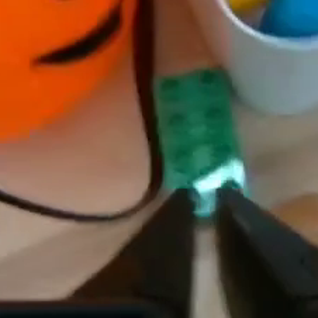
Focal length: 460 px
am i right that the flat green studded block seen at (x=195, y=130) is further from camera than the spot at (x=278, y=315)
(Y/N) Y
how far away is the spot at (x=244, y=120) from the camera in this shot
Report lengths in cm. 20.8 cm
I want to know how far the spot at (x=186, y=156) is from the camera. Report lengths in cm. 18.8 cm
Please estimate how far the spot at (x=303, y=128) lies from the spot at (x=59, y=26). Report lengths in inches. 4.6 in
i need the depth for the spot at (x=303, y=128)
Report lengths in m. 0.204 m
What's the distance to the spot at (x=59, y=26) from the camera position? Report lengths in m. 0.150 m
